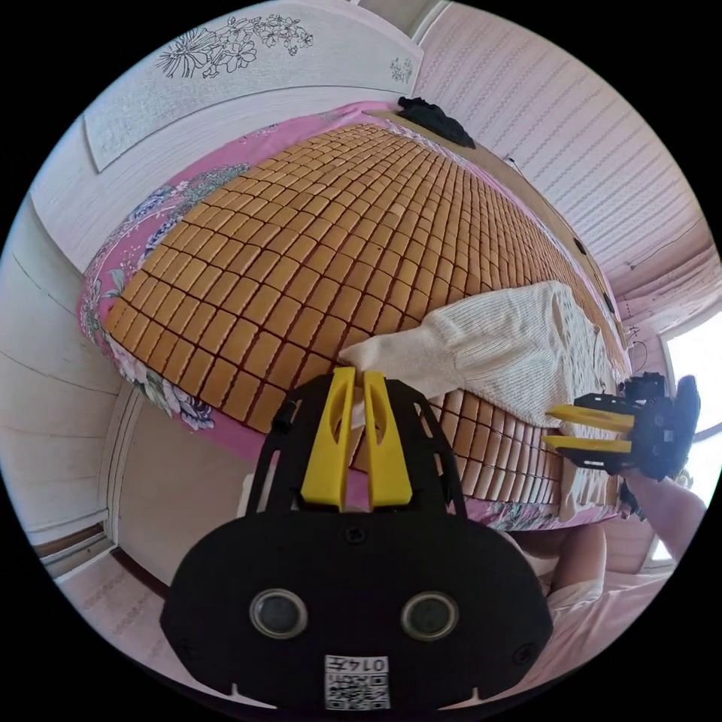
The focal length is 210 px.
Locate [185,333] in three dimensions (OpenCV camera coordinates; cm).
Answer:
(-20.8, -4.1, 19.4)

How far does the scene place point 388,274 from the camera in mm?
286

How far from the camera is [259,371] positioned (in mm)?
210

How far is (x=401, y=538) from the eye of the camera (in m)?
0.045

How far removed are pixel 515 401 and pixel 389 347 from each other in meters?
0.228

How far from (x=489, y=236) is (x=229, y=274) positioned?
1.864 ft

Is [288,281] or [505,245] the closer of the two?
[288,281]

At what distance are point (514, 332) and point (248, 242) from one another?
17.95 inches

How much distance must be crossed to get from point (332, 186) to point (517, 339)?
448mm

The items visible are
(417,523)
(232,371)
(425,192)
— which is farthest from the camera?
(425,192)

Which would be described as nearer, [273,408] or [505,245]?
[273,408]

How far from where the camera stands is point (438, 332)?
0.900 feet

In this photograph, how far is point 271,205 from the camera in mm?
267

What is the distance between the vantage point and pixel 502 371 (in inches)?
11.47

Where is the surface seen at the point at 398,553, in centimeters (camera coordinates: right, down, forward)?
(0.9, 4.7, 4.2)

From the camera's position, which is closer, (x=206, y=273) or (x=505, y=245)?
(x=206, y=273)

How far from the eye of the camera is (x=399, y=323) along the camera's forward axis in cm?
27.0

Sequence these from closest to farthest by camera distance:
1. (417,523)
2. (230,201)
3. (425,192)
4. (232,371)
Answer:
(417,523), (232,371), (230,201), (425,192)

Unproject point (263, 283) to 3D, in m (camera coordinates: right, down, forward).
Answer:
(-0.123, -0.105, 0.233)

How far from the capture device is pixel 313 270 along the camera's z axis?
0.845 ft

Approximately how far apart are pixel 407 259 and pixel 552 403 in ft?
1.260

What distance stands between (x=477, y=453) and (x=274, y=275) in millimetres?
354

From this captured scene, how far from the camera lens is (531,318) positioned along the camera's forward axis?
1.162ft
